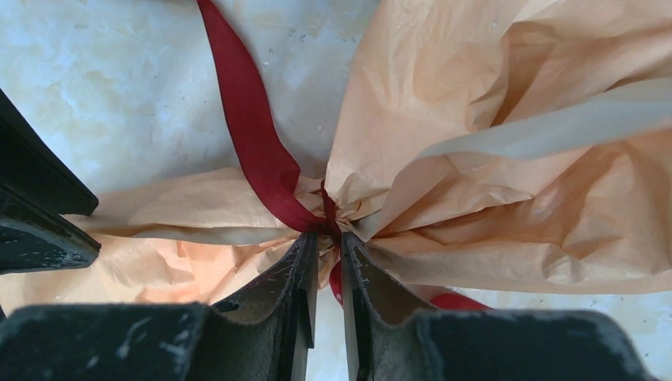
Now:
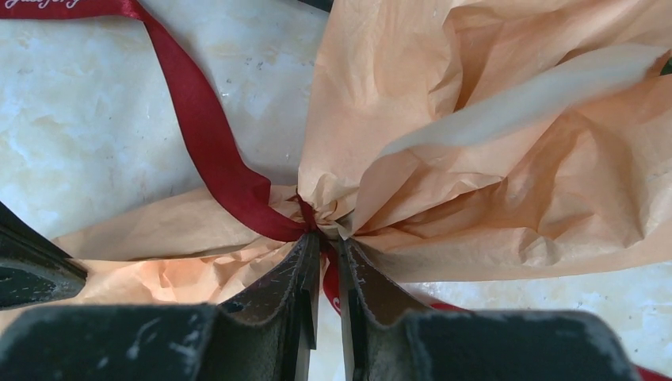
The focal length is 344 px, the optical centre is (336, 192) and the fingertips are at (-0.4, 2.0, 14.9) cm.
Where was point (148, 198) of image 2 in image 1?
[183, 157]
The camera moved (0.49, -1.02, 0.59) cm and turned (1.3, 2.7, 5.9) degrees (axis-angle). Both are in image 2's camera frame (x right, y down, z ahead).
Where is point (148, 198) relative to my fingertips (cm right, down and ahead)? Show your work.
Same point in image 1: (183, 157)
Lens distortion: small
With the camera's turn undone = (183, 157) rotated by (-1.3, -2.7, -5.9) degrees = (161, 181)
Disparity in y = 181 - 198 = -17 px
Pixels from centre = 181 - 192 = -11 px
Depth = (focal length · move down - pixels from centre · move ahead) / disparity = (344 · (-1.02) - (-11) · 0.59) / (-17) = (-350.88 - (-6.49)) / (-17) = -344.39 / (-17) = 20.3 cm
Right of the camera = (x - centre x) · depth / focal length = (148 - 336) · 20.3 / 344 = -11.1 cm
Down from the camera = (y - centre y) · depth / focal length = (198 - 192) · 20.3 / 344 = 0.4 cm
From the fingertips = (right, down, depth) - fingertips = (-11.1, 0.4, 20.3) - (-0.4, 2.0, 14.9) = (-10.7, -1.6, 5.4) cm
Is that point where the fingertips would close? no
